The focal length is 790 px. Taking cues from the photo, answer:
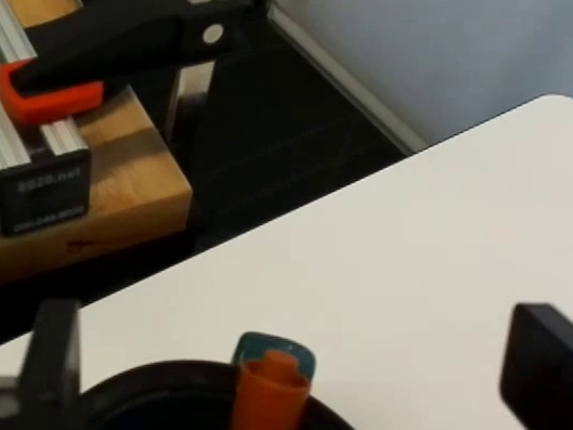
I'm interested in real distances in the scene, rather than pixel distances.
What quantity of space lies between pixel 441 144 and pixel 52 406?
35.1 centimetres

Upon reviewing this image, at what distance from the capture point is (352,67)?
1.568 meters

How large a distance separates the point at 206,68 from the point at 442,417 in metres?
0.176

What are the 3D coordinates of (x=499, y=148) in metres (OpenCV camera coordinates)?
(0.109, -0.034, 0.447)

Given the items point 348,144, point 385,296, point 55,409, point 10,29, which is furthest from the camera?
point 348,144

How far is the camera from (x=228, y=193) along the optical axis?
55.36 inches

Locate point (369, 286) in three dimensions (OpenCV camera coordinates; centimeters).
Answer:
(3.6, 3.2, 36.9)

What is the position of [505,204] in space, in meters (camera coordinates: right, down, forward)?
(0.106, -0.005, 0.422)

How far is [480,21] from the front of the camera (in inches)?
51.78

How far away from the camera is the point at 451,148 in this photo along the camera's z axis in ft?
1.445

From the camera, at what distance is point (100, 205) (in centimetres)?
33.0

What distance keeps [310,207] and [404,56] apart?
3.662 ft

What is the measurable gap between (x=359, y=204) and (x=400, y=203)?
21 mm

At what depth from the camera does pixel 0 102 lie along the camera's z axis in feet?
0.990

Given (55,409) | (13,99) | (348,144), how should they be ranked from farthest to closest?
(348,144), (13,99), (55,409)

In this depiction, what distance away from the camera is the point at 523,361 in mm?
162

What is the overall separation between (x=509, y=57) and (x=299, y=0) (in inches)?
18.75

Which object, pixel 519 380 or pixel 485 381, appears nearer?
pixel 519 380

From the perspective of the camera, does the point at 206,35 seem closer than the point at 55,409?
No

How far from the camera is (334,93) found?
1.620 meters

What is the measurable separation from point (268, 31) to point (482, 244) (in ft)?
4.492

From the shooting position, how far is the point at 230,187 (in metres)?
1.414

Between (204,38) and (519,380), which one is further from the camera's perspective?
(204,38)
